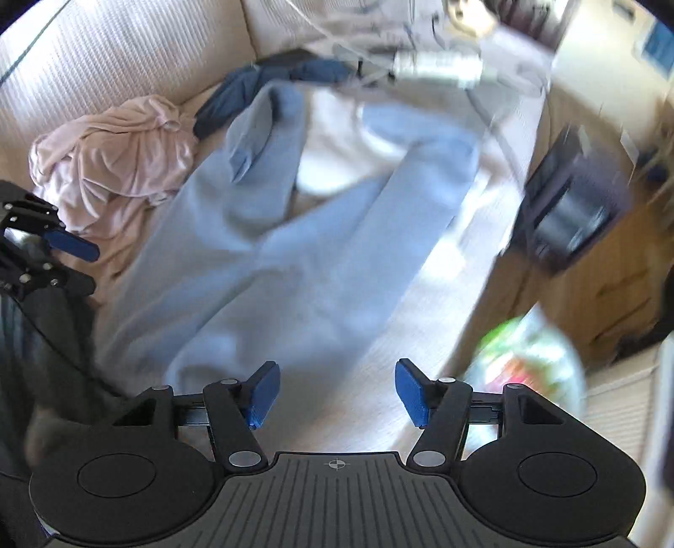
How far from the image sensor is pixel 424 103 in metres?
0.508

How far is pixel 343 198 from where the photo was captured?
353 mm

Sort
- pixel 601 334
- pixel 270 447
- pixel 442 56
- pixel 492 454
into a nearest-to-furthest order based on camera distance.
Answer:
pixel 492 454 < pixel 270 447 < pixel 442 56 < pixel 601 334

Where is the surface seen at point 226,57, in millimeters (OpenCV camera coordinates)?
(-227, -473, 475)

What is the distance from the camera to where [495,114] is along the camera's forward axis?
0.505m

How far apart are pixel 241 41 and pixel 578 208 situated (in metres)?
0.945

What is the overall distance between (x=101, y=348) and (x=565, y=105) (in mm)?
3050

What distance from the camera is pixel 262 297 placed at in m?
0.319

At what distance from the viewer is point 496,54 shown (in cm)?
87.8

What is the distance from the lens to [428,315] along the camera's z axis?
36.1 centimetres

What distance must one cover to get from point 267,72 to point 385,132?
0.276m

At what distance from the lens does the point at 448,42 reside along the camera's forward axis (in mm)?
808

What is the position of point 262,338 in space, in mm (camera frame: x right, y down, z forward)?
(-75, 45, 302)

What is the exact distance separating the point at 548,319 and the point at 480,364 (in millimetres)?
555

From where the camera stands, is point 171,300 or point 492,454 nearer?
point 492,454

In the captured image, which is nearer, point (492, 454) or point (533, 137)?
point (492, 454)

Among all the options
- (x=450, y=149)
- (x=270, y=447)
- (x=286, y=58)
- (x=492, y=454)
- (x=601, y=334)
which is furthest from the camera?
(x=601, y=334)

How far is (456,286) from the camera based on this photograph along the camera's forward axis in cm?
38.6

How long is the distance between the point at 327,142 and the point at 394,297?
0.767ft

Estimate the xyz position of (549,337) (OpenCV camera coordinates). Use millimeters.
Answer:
(368, 80, 459)

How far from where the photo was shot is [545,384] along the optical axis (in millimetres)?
458

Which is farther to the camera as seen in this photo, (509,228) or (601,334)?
(601,334)

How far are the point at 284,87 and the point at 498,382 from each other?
577mm
